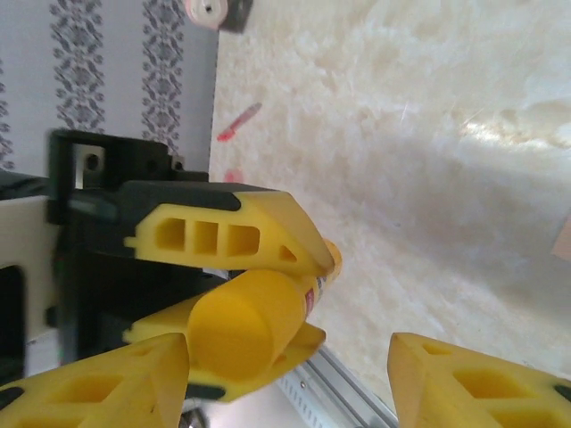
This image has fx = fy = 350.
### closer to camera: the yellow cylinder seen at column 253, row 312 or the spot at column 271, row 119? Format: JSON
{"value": "yellow cylinder seen at column 253, row 312"}

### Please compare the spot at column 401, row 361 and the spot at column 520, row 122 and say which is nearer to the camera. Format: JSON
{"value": "spot at column 401, row 361"}

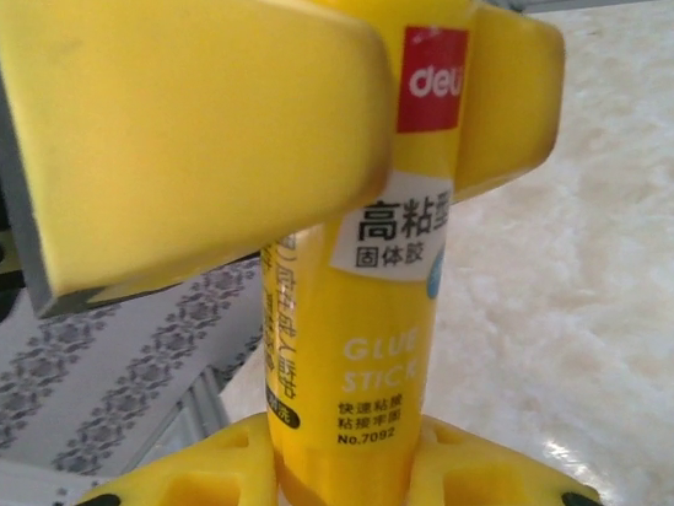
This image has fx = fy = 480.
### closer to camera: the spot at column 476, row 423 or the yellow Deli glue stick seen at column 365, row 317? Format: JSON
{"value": "yellow Deli glue stick seen at column 365, row 317"}

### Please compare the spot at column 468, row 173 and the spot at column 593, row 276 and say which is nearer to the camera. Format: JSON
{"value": "spot at column 468, row 173"}

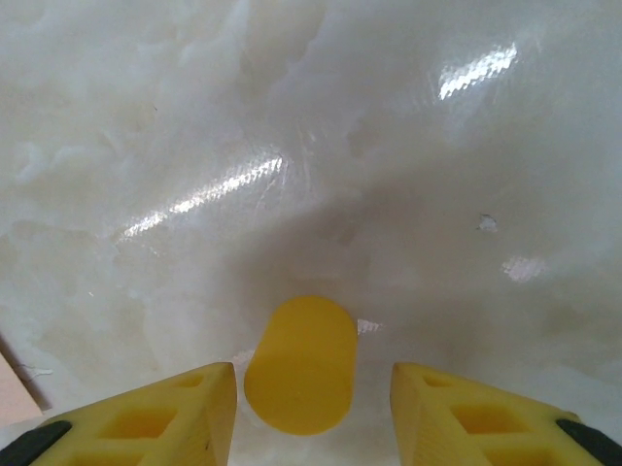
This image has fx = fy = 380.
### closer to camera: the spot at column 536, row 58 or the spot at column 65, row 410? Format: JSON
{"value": "spot at column 536, row 58"}

